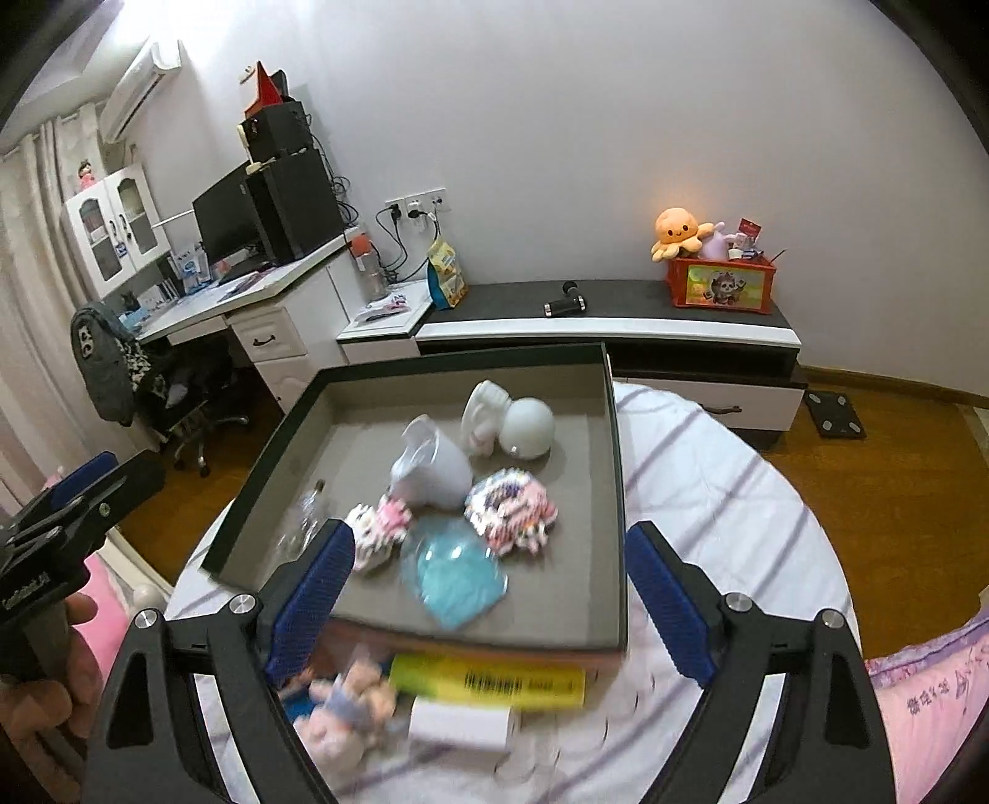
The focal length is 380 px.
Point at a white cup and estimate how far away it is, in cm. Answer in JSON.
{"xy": [433, 467], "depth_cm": 24.0}
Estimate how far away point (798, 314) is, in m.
1.027
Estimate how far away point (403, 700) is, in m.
0.163
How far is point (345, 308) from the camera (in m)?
1.243
